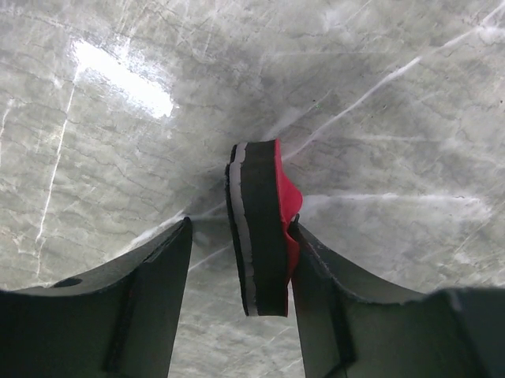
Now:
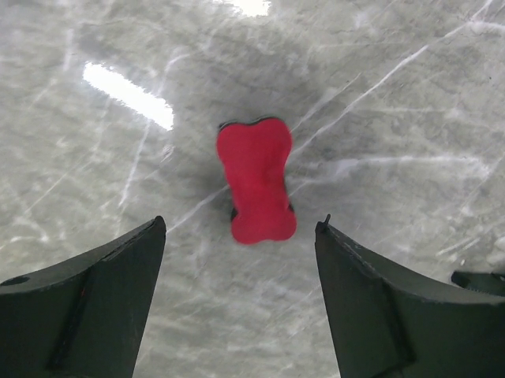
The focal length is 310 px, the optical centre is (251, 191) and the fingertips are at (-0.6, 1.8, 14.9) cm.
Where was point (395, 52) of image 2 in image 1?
[377, 64]
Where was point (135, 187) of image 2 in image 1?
[53, 220]
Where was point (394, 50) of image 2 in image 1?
[376, 61]
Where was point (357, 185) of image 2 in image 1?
[327, 225]
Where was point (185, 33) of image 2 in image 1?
[95, 32]
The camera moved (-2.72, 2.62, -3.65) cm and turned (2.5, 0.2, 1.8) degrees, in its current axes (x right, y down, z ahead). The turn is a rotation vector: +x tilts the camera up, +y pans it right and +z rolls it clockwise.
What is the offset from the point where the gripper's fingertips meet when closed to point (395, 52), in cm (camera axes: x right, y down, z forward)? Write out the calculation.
Same point in image 1: (377, 64)
Lens distortion: small
Without the rotation = (377, 64) rotated by (-2.5, -0.2, -1.8) degrees = (370, 76)
Shift in x = 370 - 395 = -25 px
Pixels from centre = 370 - 251 = 119 px
Depth = (focal length · move right - pixels from centre · move ahead) / shift = (310 · (-2.72) - 119 · (-3.65)) / (-25) = (-843.2 - (-434.35)) / (-25) = -408.85 / (-25) = 16.4 cm
Right of the camera ≈ 7.7 cm
Down from the camera ≈ -7.5 cm
From the fingertips = (right, down, depth) - fingertips = (7.7, -7.5, 16.4) - (-0.6, 1.8, 14.9) = (8.3, -9.3, 1.5) cm
Would closing now pinch that exact spot? no
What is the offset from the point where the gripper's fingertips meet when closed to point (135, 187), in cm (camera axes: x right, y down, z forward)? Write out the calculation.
Same point in image 1: (53, 220)
Lens distortion: small
Without the rotation = (53, 220) rotated by (-2.5, -0.2, -1.8) degrees = (52, 240)
Shift in x = 52 - 135 = -83 px
Pixels from centre = 52 - 251 = -199 px
Depth = (focal length · move right - pixels from centre · move ahead) / shift = (310 · (-2.72) - (-199) · (-3.65)) / (-83) = (-843.2 - 726.35) / (-83) = -1569.55 / (-83) = 18.9 cm
Right of the camera = (x - centre x) · depth / focal length = (135 - 251) · 18.9 / 310 = -7.1 cm
Down from the camera = (y - centre y) · depth / focal length = (187 - 191) · 18.9 / 310 = -0.2 cm
From the fingertips = (right, down, depth) - fingertips = (-7.1, -0.2, 18.9) - (-0.6, 1.8, 14.9) = (-6.5, -2.0, 4.0) cm
Would closing now pinch that exact spot? no
